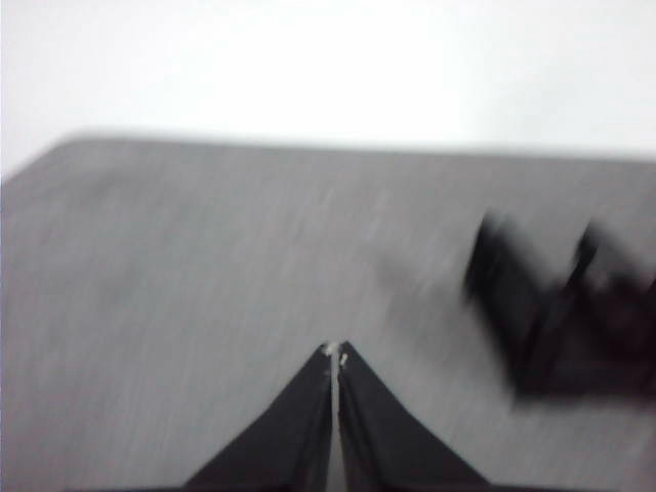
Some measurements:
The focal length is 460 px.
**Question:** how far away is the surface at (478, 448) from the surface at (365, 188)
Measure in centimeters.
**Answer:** 35.1 cm

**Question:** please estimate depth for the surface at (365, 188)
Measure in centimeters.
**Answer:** 56.1 cm

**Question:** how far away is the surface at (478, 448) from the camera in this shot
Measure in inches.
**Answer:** 10.5 in

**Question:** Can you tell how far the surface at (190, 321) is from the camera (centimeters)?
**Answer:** 34.7 cm

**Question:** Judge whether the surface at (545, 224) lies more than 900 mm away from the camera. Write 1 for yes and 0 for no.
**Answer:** 0

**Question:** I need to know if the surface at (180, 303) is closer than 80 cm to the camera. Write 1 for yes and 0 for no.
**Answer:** 1

